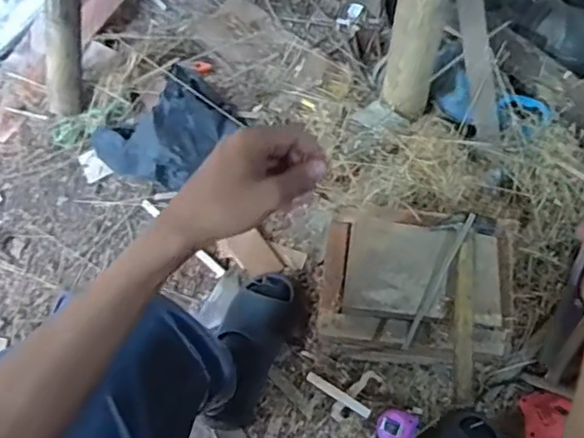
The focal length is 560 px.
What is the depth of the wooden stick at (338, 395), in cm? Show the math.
Edge pixels: (306, 375), (370, 415)
Physical size ~ 11.8 cm
Size in pixels = sqrt((370 - 306)**2 + (415 - 375)**2) = 75 px
Depth = focal length * physical size / size in pixels = 560 * 11.8 / 75 = 88.1 cm
